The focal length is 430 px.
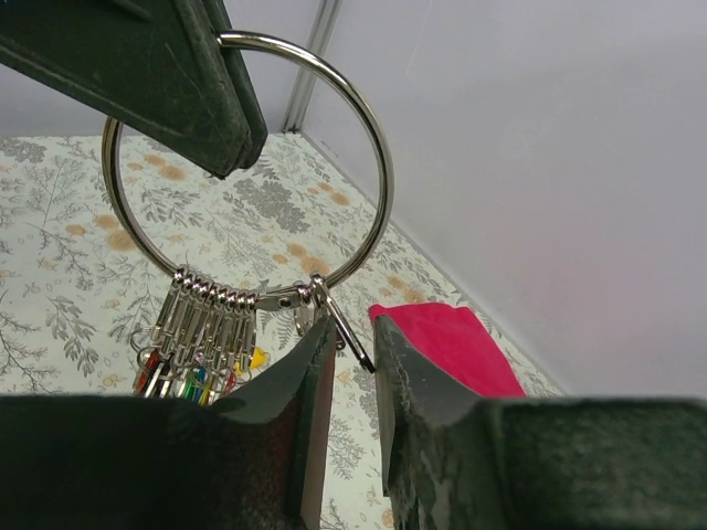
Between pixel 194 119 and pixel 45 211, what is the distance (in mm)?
564

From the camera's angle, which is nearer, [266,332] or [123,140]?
[266,332]

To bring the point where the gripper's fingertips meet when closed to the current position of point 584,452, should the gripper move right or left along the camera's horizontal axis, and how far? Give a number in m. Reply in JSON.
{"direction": "right", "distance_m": 0.017}

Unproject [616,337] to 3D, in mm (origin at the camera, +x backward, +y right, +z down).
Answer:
(-639, 387, 100)

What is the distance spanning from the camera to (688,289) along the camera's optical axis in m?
0.564

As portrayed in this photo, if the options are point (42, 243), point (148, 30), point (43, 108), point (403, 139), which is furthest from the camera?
point (403, 139)

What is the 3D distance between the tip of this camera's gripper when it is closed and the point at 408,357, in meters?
0.048

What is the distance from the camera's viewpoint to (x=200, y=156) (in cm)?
10.3

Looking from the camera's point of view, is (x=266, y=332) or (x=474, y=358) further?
(x=474, y=358)

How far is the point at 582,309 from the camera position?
0.664m

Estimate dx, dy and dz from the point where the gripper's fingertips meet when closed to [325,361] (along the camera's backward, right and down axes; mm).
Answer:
(44, -7, 4)

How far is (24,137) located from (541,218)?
0.782m

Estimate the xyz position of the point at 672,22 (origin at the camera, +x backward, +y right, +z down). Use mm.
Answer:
(-517, 380, -299)

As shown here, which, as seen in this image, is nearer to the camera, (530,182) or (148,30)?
(148,30)

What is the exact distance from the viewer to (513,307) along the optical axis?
74.6cm

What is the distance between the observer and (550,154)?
64.6cm

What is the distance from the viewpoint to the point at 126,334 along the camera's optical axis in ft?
1.524

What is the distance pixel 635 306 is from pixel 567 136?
0.264 m

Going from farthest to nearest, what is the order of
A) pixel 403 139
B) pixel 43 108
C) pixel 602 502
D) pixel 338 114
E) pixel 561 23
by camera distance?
pixel 338 114 → pixel 403 139 → pixel 43 108 → pixel 561 23 → pixel 602 502

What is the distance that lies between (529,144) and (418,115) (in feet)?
0.715

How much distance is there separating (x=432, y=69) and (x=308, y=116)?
1.123 feet

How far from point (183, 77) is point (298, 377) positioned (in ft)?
0.236

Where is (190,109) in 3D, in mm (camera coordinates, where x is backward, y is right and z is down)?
(-100, -39, -37)

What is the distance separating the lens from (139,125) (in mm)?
101

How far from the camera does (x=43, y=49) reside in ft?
0.315

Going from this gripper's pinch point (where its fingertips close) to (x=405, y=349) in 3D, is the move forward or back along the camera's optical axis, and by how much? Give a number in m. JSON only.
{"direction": "back", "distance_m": 0.040}

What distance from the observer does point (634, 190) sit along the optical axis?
58.1 cm
